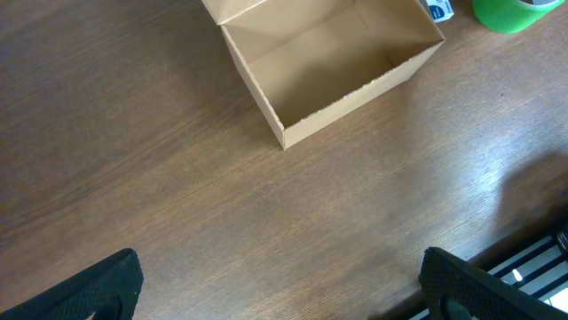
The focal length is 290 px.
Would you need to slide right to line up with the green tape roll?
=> yes
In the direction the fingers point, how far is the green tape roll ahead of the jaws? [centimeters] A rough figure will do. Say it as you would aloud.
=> thirty-four centimetres
